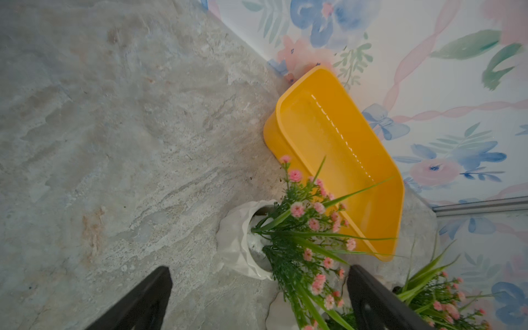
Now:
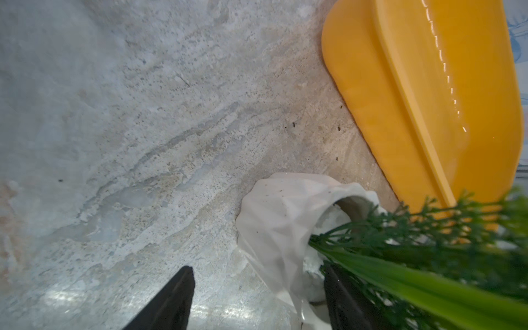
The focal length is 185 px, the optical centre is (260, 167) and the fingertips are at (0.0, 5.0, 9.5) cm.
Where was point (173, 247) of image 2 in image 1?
[177, 249]
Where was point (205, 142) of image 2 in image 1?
[199, 188]
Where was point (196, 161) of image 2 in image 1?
[193, 198]
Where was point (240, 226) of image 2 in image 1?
[218, 238]
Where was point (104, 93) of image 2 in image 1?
[150, 164]
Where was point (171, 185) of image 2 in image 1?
[179, 211]
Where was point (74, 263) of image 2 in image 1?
[123, 254]
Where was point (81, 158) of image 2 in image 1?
[136, 196]
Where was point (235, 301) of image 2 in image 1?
[215, 292]
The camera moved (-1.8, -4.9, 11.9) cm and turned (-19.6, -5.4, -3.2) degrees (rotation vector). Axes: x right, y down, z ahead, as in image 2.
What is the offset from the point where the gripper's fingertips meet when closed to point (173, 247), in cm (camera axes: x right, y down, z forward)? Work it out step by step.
Same point in image 1: (177, 249)
Lens distortion: small
Corrected for the turn = (177, 249) rotated by (19.6, 5.4, 3.2) degrees = (201, 176)
Disparity in y = 176 - 247 = -71 px
Pixels from centre = 176 - 167 = 9 px
Depth = (focal length * move down - pixels from centre * move ahead) / disparity = (185 * (-4.9) - 9 * 11.9) / (-71) = (-906.5 - 107.1) / (-71) = -1013.6 / (-71) = 14.3 cm
Right of the camera ≈ -6.7 cm
Down from the camera ≈ 5.7 cm
Offset = (right, down, depth) - fingertips = (-6.7, 5.7, 14.3) - (0.0, 5.0, 9.5) = (-6.7, 0.7, 4.8) cm
Between the fingers? no
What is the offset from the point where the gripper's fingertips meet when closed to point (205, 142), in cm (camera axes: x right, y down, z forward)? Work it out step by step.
Same point in image 1: (199, 188)
Lens distortion: small, but non-square pixels can throw off triangulation
Depth by eye ≈ 14.5 cm
Right of the camera = (x - centre x) * depth / focal length = (205 - 260) * 14.5 / 185 = -4.3 cm
Down from the camera = (y - centre y) * depth / focal length = (142 - 167) * 14.5 / 185 = -2.0 cm
Offset = (right, down, depth) - fingertips = (-4.3, -2.0, 14.5) - (0.0, 5.0, 9.5) = (-4.3, -7.0, 5.0) cm
Between the fingers? no
